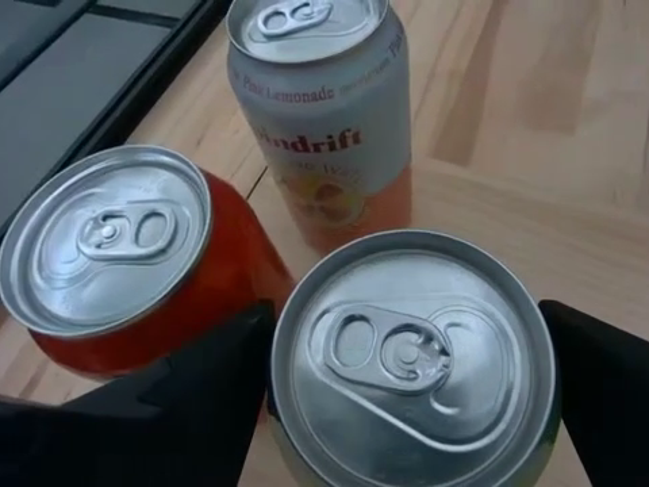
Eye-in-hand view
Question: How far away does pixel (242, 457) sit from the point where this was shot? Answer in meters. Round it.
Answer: 0.09 m from the camera.

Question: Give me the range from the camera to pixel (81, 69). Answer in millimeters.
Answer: The camera is 1900 mm from pixel (81, 69).

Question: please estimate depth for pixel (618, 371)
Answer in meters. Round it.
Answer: It's about 0.07 m away.

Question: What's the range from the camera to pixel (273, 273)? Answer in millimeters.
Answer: Pixel (273, 273) sits about 133 mm away.

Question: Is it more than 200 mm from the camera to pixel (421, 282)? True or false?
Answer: False

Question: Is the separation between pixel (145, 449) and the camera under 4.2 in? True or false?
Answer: True

